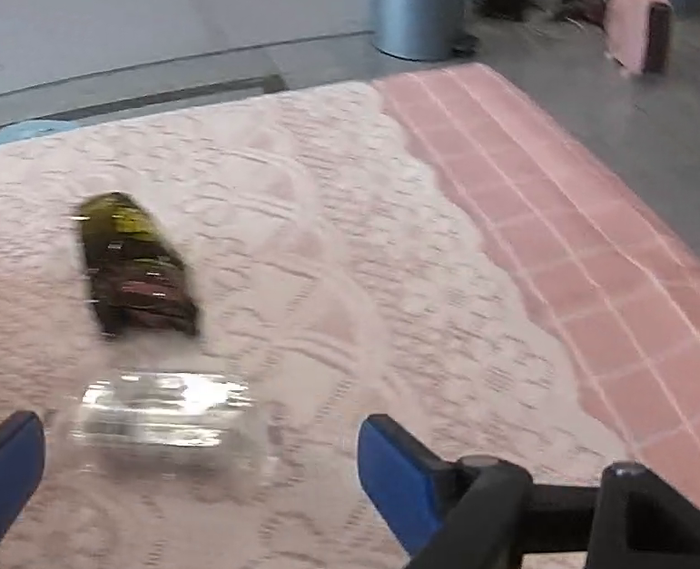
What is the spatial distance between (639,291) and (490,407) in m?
0.142

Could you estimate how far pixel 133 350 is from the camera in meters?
0.369

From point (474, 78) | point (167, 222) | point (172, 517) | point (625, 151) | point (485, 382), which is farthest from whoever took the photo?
point (625, 151)

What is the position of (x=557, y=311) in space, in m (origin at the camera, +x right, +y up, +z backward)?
(0.126, -0.017, -0.397)

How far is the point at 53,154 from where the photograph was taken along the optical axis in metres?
0.534

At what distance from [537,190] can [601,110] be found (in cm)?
114.3

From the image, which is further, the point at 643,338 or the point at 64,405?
the point at 643,338

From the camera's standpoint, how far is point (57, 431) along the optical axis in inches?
12.71

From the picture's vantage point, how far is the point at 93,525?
0.285m

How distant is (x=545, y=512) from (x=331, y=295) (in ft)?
1.050

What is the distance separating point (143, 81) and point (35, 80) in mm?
303

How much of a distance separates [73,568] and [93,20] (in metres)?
1.591

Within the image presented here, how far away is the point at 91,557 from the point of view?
0.891 ft

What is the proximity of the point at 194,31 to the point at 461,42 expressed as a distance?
69.8 cm

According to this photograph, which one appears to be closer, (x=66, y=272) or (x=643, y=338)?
(x=643, y=338)

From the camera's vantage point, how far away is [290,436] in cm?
33.0

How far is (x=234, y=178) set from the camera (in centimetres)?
50.2

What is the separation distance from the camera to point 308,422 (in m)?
0.337

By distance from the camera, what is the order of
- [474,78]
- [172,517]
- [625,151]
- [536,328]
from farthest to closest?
1. [625,151]
2. [474,78]
3. [536,328]
4. [172,517]

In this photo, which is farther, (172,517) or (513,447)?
(513,447)

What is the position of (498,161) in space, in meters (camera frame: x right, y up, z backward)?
(0.120, 0.095, -0.526)

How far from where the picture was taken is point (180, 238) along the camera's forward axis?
1.468 feet

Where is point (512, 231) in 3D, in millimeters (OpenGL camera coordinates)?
(112, 35, -457)
